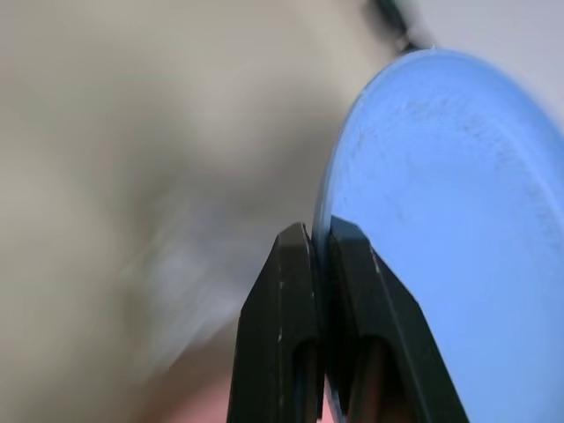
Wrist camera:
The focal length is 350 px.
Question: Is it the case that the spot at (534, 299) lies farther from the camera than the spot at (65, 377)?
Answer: yes

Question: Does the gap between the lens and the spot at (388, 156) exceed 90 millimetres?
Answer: yes

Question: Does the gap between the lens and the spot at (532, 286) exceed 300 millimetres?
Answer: no

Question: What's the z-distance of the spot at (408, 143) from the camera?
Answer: 144 millimetres, roughly.

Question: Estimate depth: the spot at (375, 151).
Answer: Its depth is about 131 millimetres.

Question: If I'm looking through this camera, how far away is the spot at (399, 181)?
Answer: About 136 millimetres.

